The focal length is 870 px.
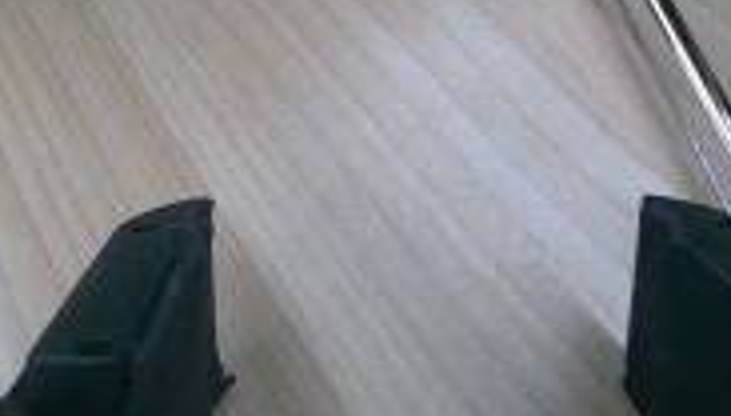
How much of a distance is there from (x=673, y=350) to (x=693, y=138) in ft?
0.169

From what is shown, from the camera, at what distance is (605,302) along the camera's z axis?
0.371 feet

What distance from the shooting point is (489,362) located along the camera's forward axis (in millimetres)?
109

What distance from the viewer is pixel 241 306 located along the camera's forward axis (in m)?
0.112

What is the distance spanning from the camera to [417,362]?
0.109 metres

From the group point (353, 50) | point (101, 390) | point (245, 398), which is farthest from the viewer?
point (353, 50)

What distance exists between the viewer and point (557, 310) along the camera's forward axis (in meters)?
0.112

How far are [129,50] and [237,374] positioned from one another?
2.23 inches

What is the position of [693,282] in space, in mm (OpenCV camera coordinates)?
(30, 7, 79)

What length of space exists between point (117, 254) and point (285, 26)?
0.068 m

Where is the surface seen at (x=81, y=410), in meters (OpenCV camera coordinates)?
(-0.020, 0.014, 0.061)

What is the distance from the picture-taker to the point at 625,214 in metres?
0.120

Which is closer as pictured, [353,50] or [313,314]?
[313,314]

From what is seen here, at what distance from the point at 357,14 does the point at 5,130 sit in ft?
0.185

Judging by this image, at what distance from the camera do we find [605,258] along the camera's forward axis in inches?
4.57

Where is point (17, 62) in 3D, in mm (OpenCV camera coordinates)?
(-54, -23, 133)

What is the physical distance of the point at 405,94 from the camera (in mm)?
130

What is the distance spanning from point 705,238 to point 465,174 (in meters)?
0.046

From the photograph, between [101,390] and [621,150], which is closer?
[101,390]

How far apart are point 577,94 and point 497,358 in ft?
0.145

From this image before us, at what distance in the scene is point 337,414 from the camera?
0.345 feet

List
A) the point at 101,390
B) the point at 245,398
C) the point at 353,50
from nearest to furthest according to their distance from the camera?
1. the point at 101,390
2. the point at 245,398
3. the point at 353,50
